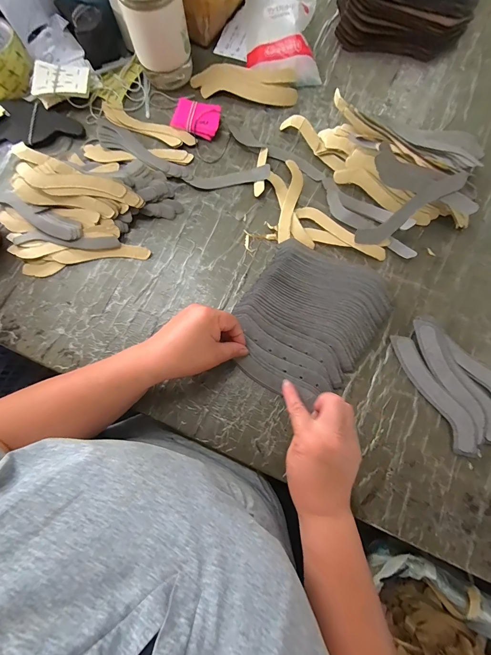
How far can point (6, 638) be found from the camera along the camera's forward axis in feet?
0.48

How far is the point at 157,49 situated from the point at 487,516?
2.408 feet

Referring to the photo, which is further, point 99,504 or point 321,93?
point 321,93

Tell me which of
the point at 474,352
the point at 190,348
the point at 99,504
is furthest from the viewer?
the point at 474,352

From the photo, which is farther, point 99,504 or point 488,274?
point 488,274

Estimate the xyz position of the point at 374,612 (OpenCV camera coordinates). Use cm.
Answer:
(12.2, 26.8, 28.4)

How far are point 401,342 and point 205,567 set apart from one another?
12.70 inches

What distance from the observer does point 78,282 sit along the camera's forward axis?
0.42 m

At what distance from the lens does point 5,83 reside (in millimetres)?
452

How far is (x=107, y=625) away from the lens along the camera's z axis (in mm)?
168

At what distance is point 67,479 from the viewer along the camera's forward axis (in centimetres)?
21.8

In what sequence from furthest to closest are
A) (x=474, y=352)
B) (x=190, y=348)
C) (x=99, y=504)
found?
(x=474, y=352)
(x=190, y=348)
(x=99, y=504)

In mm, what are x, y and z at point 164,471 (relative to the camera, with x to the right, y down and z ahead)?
(-69, 123, 258)

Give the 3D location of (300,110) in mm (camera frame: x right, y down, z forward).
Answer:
(86, -343, 478)

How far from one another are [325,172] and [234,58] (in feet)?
0.85

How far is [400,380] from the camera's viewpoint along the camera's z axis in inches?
15.23

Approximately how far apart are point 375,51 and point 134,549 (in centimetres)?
72.7

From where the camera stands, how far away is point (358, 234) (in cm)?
41.5

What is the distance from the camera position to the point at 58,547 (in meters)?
0.18

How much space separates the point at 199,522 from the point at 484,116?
671 mm

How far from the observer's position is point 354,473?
32.7 centimetres

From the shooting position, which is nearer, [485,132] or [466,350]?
[466,350]

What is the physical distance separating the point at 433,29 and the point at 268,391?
61.3cm
